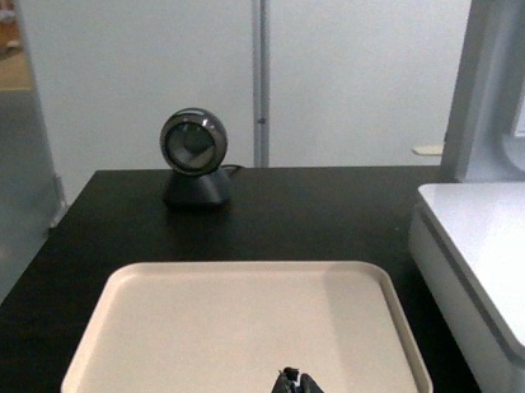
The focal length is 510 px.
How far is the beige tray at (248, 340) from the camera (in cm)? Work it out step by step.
Real size ≈ 30.0 cm
Edges: (81, 340), (413, 340)
Size in pixels = 413 − 81 = 332 px
Depth = focal length × real size ÷ size in pixels = 510 × 30.0 ÷ 332 = 46.1 cm
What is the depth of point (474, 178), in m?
0.639
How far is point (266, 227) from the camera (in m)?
0.670
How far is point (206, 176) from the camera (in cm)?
71.1
